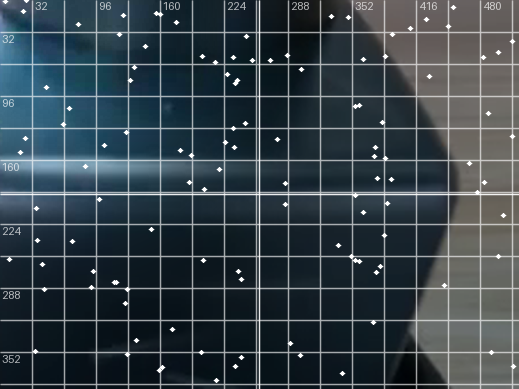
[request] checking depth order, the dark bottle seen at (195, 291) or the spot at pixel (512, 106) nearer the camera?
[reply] The dark bottle seen at (195, 291).
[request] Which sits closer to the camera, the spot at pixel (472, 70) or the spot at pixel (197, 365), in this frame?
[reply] The spot at pixel (197, 365).
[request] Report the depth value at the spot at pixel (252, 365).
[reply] 6.2 cm.
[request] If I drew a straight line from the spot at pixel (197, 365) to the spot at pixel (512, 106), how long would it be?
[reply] 23.0 cm.
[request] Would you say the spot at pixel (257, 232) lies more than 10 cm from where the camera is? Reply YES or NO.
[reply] NO.
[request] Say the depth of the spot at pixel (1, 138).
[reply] 5.2 cm.
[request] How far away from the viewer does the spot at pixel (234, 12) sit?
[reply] 6.3 cm.
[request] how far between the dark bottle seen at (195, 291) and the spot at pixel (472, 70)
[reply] 25.3 cm.
